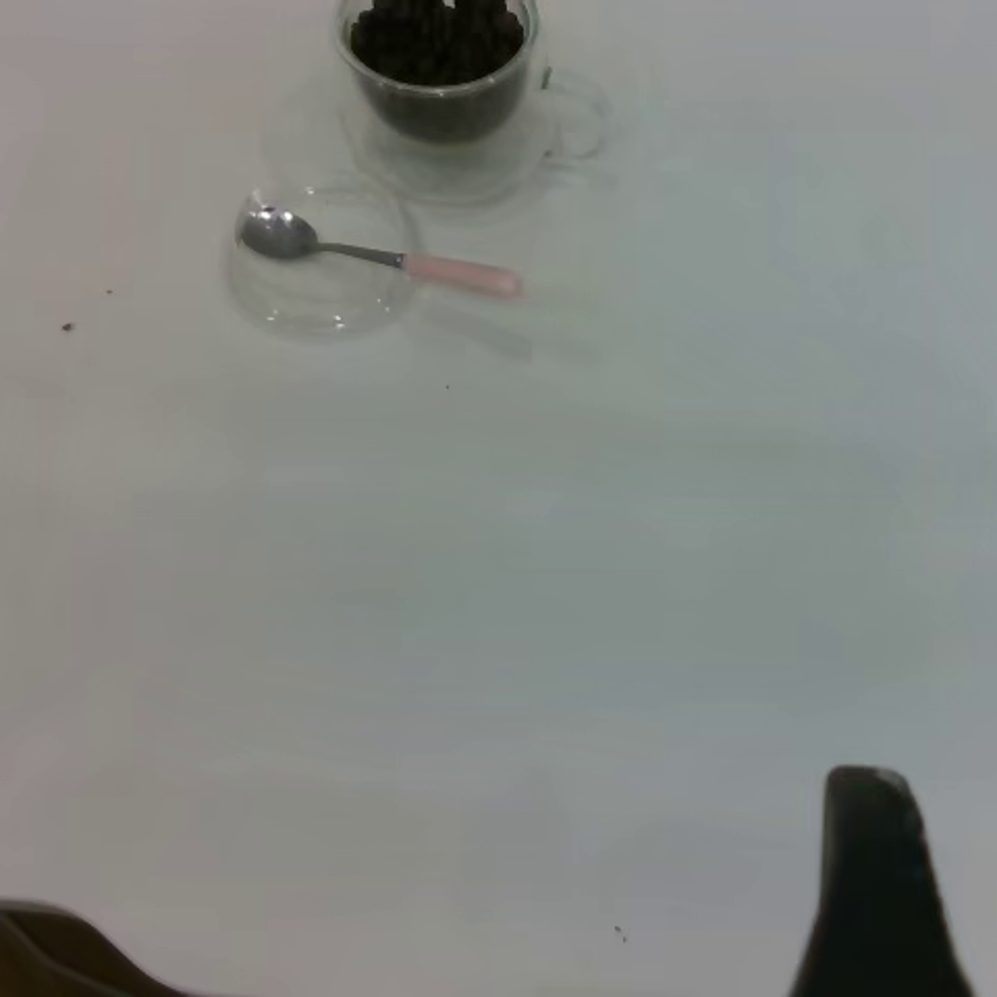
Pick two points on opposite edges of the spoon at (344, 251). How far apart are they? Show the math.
Actual size: about 12.4 cm
Opposite edges: (242, 224), (508, 296)
Apparent size = sqrt((508 - 242)^2 + (296 - 224)^2) = 276 px
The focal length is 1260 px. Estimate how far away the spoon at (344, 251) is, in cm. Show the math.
Distance from the camera = focal length * actual size / apparent size = 1260 * 12.4 / 276 = 56.6 cm
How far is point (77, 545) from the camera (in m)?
0.502
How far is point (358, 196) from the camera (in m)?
0.593
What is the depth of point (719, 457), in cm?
53.7
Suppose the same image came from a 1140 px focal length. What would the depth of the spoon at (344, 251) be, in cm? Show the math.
Distance from the camera = focal length * actual size / apparent size = 1140 * 12.4 / 276 = 51.2 cm
